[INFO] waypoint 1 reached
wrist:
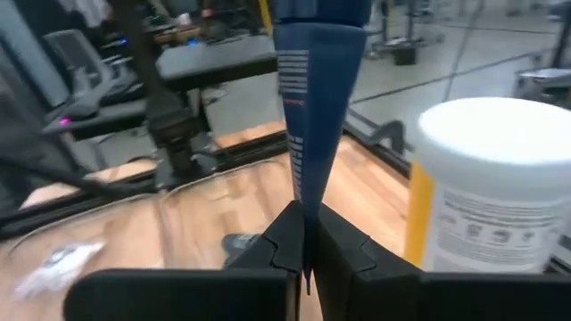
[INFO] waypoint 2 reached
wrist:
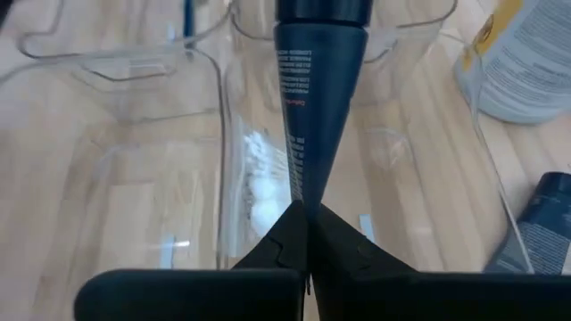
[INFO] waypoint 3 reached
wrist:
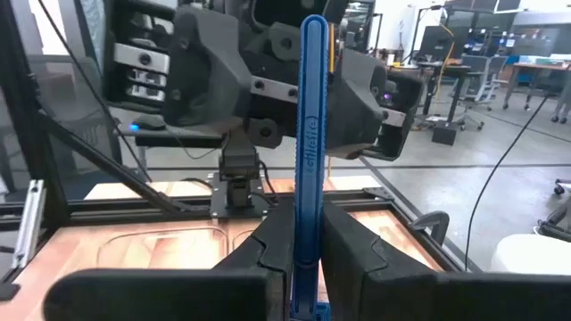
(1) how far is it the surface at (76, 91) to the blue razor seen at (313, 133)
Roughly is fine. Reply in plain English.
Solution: The surface at (76, 91) and the blue razor seen at (313, 133) sit about 171 cm from each other.
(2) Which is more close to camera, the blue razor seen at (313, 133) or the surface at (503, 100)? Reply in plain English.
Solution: Of the blue razor seen at (313, 133) and the surface at (503, 100), the camera is closer to the blue razor seen at (313, 133).
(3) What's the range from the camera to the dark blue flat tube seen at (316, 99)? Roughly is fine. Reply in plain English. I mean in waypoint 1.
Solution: Measured from the camera, the dark blue flat tube seen at (316, 99) is 8 cm away.
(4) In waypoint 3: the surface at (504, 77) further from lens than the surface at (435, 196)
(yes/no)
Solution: Yes
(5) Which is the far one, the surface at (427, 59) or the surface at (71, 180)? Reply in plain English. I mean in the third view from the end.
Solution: Comparing how far the surface at (427, 59) and the surface at (71, 180) are from the camera, the farther is the surface at (427, 59).
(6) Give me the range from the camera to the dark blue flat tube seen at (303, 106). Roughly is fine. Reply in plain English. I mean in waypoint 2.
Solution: Measured from the camera, the dark blue flat tube seen at (303, 106) is 8 cm away.
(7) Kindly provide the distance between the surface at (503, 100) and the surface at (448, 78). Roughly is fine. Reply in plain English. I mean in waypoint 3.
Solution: Measured in 3D, the distance from the surface at (503, 100) to the surface at (448, 78) is 141 cm.
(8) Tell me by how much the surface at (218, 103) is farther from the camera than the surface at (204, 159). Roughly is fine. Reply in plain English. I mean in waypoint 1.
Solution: Measured from the camera, the surface at (218, 103) sits behind the surface at (204, 159) by 285 cm.
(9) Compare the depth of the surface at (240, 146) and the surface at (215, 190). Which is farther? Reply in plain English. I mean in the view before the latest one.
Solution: Ranking the surface at (240, 146) and the surface at (215, 190) by depth, the farther comes out as the surface at (215, 190).
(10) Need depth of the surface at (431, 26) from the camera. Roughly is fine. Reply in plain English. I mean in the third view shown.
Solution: From the lens, the surface at (431, 26) is about 454 cm away.
